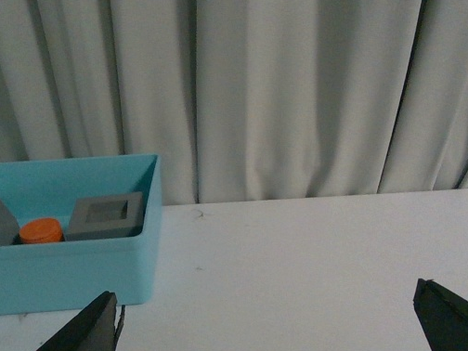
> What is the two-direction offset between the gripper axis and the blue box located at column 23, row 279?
Shift 0.225 m left and 0.195 m down.
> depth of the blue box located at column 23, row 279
Roughly 0.401 m from the viewpoint.
